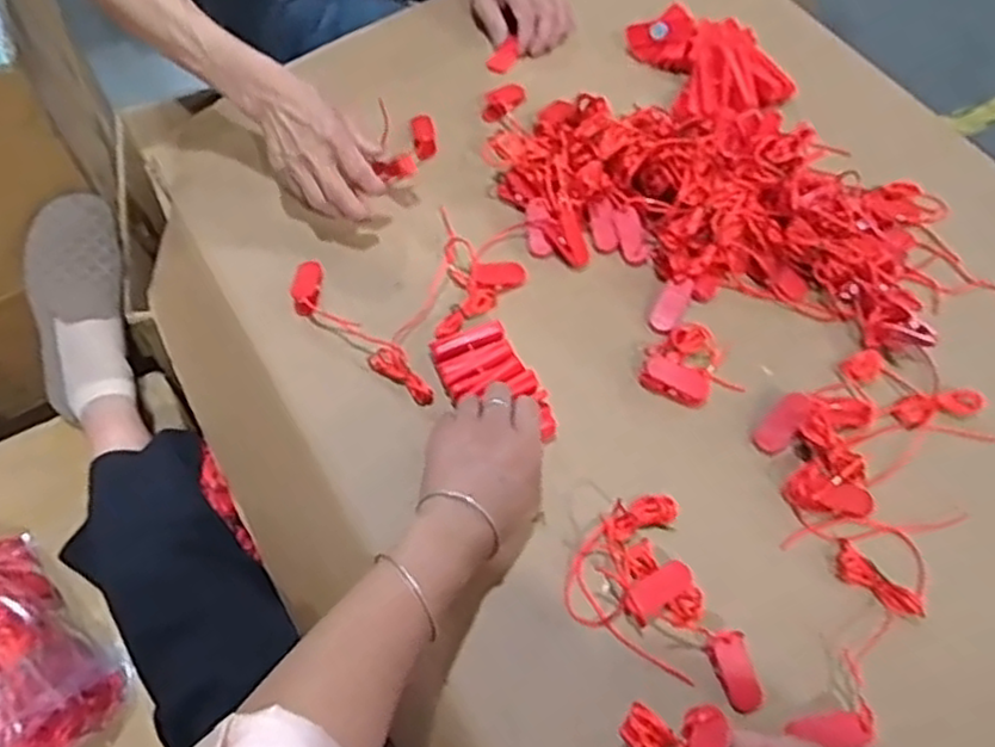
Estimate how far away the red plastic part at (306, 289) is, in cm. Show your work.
Edges: (310, 260), (301, 316)
True span ≈ 4.7 cm
Apparent span = √((310 − 301)² + (316 − 260)²) = 57 px
Focal length ≈ 820 px
Distance = focal length × true span / apparent span = 820 × 4.7 / 57 = 67.6 cm
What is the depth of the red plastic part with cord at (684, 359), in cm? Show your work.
Edges: (665, 335), (703, 404)
True span ≈ 6.1 cm
Apparent span = √((703 − 665)² + (404 − 335)²) = 79 px
Distance = focal length × true span / apparent span = 820 × 6.1 / 79 = 63.3 cm
